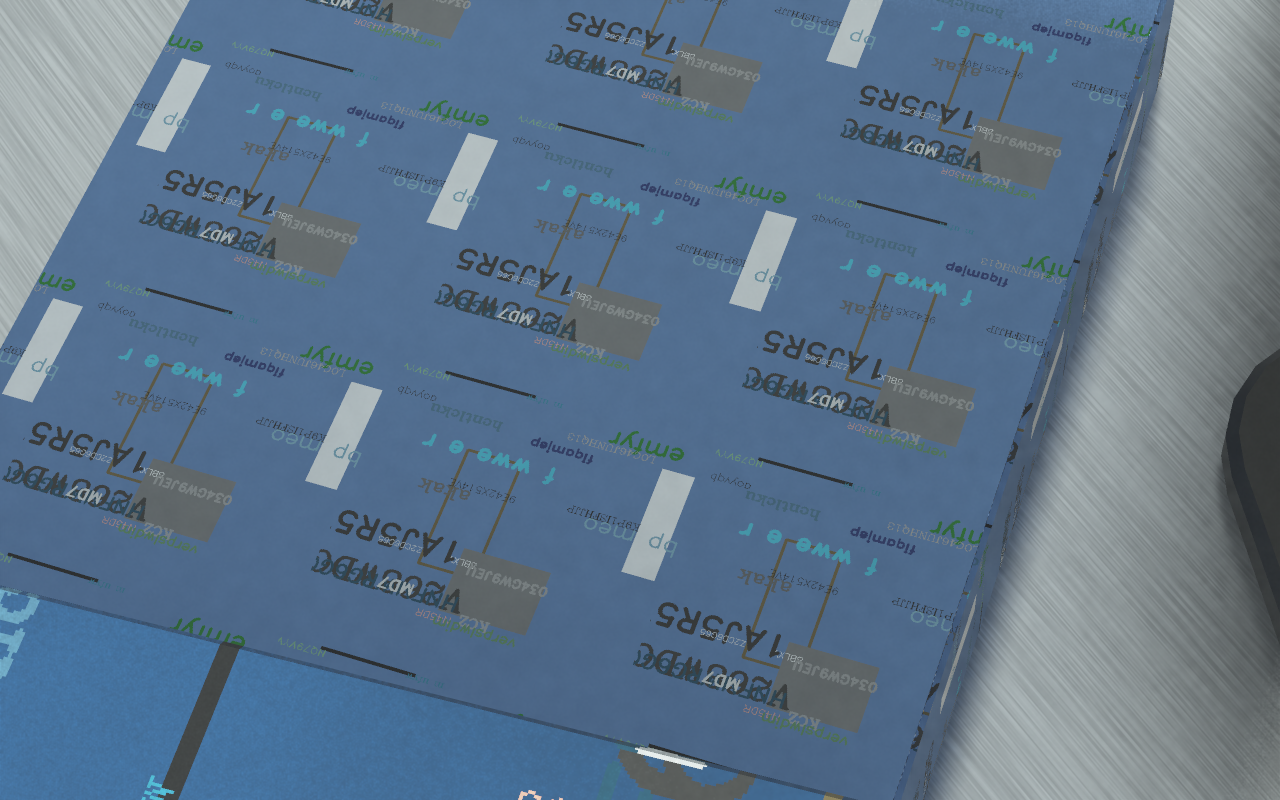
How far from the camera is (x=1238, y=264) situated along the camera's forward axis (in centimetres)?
57.1

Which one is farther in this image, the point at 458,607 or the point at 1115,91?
the point at 1115,91

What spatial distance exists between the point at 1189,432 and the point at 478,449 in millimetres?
128

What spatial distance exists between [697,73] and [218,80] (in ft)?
0.28

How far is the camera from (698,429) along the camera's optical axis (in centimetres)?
51.4

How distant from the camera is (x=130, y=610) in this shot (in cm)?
49.9

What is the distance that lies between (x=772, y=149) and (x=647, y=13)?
3.7 cm

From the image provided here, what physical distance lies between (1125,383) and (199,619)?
0.17 m

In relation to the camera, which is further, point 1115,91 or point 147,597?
point 1115,91

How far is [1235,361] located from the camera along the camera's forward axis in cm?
56.0

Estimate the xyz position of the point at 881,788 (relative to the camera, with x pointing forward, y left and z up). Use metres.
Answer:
(0.479, -0.036, -0.058)

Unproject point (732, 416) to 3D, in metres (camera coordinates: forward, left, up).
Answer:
(0.515, -0.015, -0.003)

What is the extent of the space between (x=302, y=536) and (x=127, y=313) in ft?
0.18

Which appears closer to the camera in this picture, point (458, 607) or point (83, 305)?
point (458, 607)

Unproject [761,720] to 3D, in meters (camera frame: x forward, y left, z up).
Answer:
(0.485, -0.019, -0.049)

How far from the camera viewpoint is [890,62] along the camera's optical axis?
1.817 feet

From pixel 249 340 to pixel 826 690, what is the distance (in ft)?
0.38

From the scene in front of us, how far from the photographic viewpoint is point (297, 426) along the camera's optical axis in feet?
1.70

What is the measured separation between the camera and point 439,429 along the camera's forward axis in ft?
1.69

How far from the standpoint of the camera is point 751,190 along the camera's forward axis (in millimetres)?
540

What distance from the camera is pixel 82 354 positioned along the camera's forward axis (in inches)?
20.70
